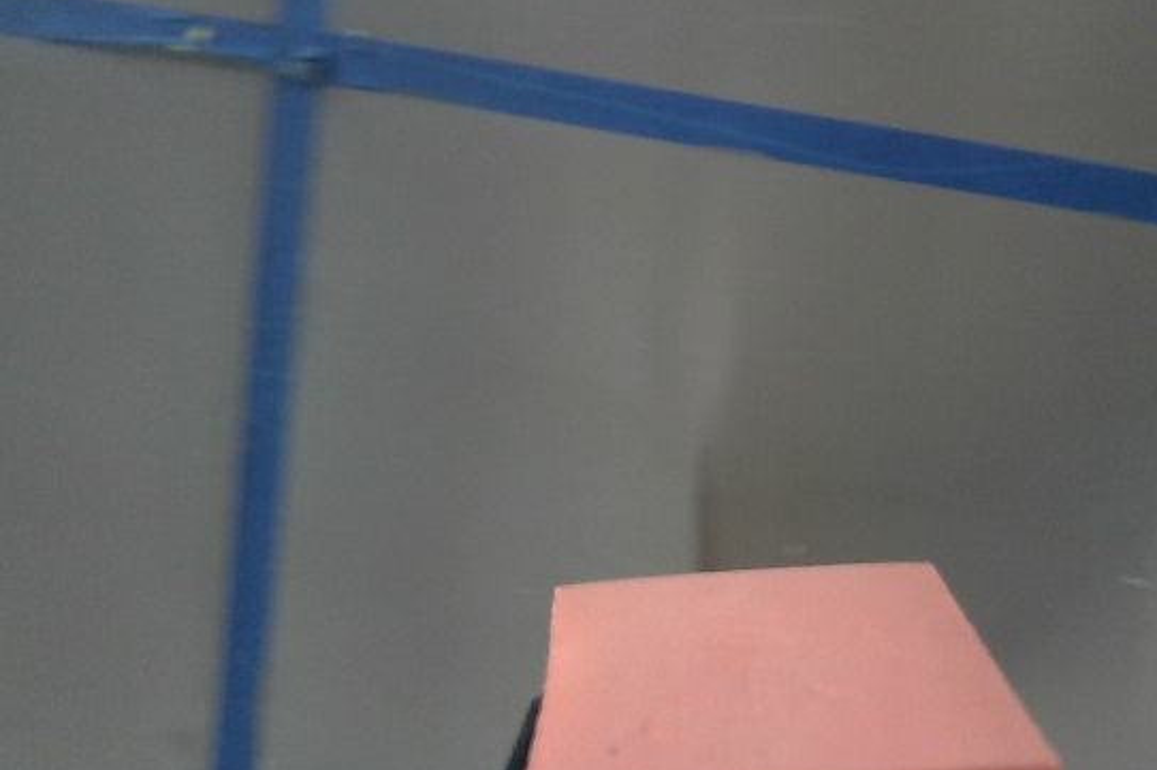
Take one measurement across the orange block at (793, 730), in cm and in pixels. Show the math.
True size ≈ 6.3 cm
Opposite edges: (536, 730), (1038, 730)
Size in pixels = 1038 - 536 = 502 px
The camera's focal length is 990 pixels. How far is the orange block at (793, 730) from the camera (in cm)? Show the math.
Depth = focal length · true size / size in pixels = 990 · 6.3 / 502 = 12.4 cm
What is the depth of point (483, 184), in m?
0.20
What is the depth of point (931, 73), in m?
0.19
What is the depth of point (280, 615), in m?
0.21
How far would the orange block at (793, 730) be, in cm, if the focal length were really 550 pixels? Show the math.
Depth = focal length · true size / size in pixels = 550 · 6.3 / 502 = 6.9 cm
